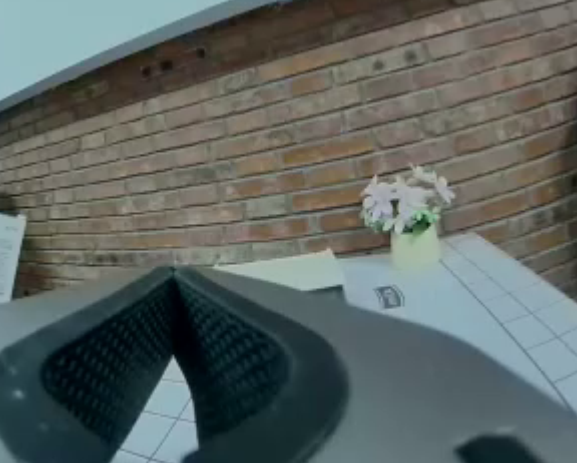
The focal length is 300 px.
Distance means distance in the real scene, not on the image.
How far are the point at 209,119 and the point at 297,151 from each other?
0.858 feet

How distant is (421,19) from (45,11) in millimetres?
1196

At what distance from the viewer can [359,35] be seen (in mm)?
703

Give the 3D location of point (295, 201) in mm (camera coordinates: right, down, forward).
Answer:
(19, -77, 831)

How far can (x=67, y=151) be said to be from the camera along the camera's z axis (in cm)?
87.3

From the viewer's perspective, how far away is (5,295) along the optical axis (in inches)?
6.20

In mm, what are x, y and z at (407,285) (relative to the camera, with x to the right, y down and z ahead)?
(231, 109, 643)

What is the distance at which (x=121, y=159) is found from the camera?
0.857 meters

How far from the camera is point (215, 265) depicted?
90.4cm

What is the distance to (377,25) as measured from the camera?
2.273ft

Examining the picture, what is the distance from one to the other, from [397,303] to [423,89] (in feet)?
1.639

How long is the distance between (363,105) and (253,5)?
38.2cm

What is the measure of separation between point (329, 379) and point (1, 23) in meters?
1.470

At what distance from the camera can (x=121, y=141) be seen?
839 mm

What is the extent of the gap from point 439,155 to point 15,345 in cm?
86.2

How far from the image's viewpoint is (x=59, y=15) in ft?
1.980

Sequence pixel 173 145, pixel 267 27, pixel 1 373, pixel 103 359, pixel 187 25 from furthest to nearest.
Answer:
pixel 173 145, pixel 267 27, pixel 187 25, pixel 103 359, pixel 1 373

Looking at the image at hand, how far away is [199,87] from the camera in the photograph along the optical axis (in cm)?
77.2

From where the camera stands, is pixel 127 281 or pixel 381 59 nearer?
pixel 127 281

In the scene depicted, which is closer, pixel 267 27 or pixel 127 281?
pixel 127 281

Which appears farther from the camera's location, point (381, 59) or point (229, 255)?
point (229, 255)

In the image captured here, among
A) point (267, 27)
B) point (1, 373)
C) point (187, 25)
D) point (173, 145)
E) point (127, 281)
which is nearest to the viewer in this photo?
point (1, 373)

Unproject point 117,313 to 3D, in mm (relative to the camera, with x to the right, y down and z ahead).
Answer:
(-39, 23, 69)
